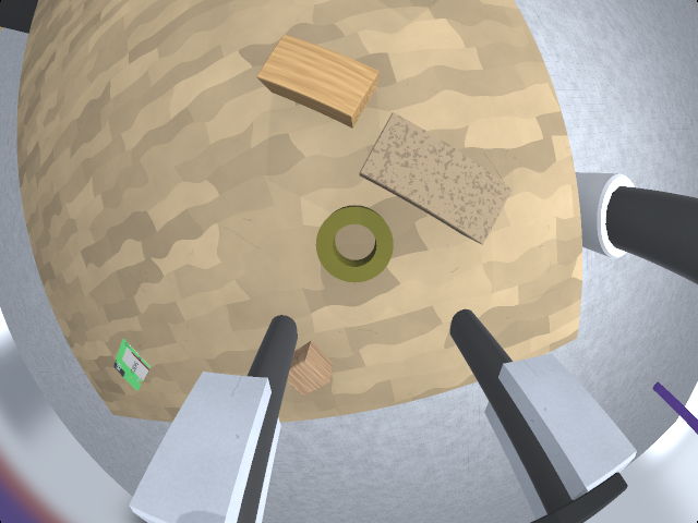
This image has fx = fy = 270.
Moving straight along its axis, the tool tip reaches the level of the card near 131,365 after 115 mm.
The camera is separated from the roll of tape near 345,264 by 202 mm.
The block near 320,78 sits 156 mm from the gripper's fingertips.
